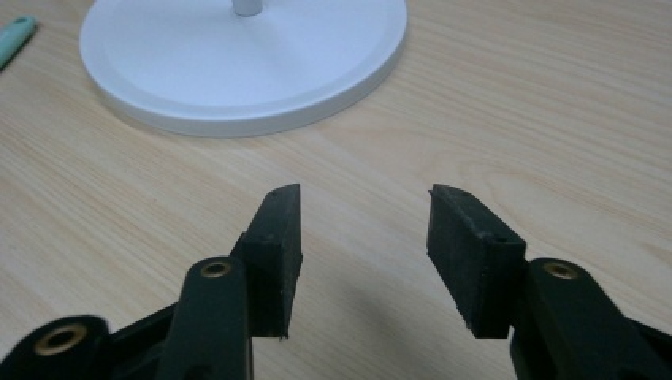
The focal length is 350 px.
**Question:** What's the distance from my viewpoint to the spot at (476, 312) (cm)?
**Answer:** 7.4

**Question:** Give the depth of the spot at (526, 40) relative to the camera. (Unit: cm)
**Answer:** 22.7

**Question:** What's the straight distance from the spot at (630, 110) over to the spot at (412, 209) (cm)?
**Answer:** 14.5

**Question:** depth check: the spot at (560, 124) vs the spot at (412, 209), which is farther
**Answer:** spot at (560, 124)

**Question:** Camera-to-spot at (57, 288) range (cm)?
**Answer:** 13.8

